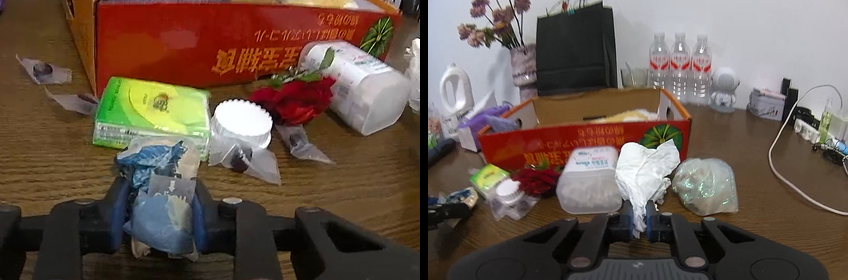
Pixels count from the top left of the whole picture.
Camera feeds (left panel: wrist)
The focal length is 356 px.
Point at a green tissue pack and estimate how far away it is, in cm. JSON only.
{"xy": [152, 110], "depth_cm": 20.6}
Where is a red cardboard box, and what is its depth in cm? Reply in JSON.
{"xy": [232, 47], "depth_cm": 24.3}
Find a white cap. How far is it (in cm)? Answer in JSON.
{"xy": [241, 122], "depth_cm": 21.2}
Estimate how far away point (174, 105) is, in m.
0.21
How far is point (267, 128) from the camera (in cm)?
20.9
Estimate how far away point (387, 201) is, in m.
0.18
